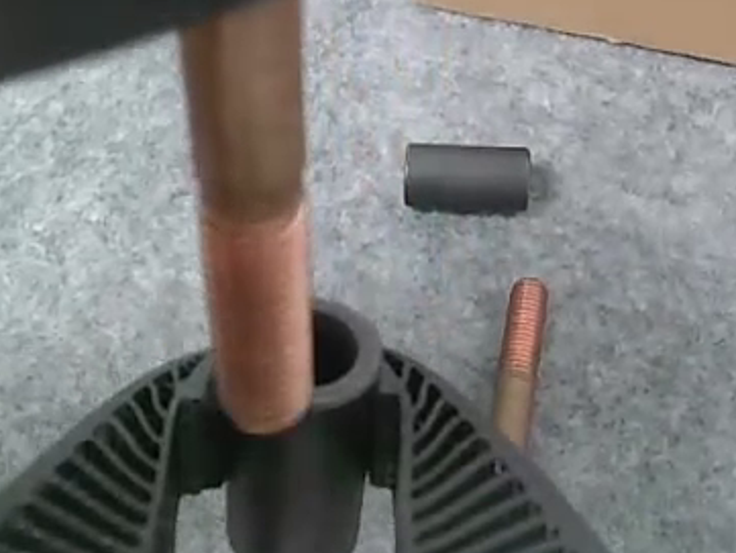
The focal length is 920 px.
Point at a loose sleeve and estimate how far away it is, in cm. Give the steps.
Location: (463, 174)
Opposite edges: (404, 176), (530, 182)
Apparent size = √((530 − 404)² + (182 − 176)²) = 126 px
True size ≈ 3.4 cm
Distance from the camera = focal length × true size / apparent size = 920 × 3.4 / 126 = 24.8 cm
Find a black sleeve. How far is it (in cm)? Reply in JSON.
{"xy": [290, 509], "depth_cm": 12.1}
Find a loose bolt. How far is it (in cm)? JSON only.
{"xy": [518, 360], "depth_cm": 23.0}
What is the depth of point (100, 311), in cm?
25.6
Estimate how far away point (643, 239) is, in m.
0.254
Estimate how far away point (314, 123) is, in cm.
28.4
